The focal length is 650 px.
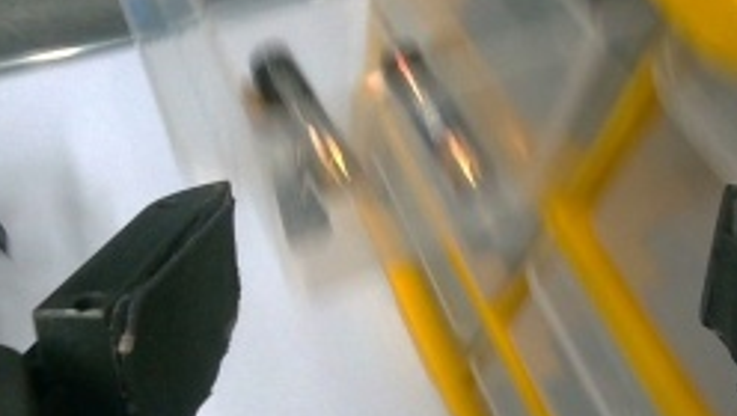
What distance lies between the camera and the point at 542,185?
6.63 inches

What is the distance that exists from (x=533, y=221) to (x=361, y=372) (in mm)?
211

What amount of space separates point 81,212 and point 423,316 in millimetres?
227

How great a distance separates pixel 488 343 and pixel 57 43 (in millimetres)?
1311

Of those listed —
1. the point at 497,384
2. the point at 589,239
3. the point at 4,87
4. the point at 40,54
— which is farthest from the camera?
the point at 40,54

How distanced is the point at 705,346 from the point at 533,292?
0.212ft

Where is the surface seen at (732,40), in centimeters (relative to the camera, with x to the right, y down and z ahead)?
(6.1, -2.8, 10.3)

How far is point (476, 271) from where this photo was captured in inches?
10.44

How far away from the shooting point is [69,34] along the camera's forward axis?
133.5cm

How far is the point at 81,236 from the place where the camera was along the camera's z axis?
0.413 meters

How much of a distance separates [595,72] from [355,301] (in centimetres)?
29.0

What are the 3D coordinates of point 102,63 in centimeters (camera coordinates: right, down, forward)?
(-19.3, -10.5, 47.8)

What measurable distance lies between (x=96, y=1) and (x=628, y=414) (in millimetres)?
1427

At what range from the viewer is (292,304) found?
397 mm

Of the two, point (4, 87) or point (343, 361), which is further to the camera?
point (4, 87)

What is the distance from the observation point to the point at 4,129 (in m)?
0.447

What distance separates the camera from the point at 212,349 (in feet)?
0.287

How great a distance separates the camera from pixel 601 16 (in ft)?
0.389

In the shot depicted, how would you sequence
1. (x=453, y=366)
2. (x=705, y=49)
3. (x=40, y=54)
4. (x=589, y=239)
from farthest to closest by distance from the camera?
(x=40, y=54) > (x=453, y=366) > (x=589, y=239) > (x=705, y=49)

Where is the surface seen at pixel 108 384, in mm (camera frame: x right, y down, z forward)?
(-26, 18, 67)

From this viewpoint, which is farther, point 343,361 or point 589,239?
point 343,361

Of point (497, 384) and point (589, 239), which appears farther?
point (497, 384)

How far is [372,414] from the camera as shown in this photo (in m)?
0.366
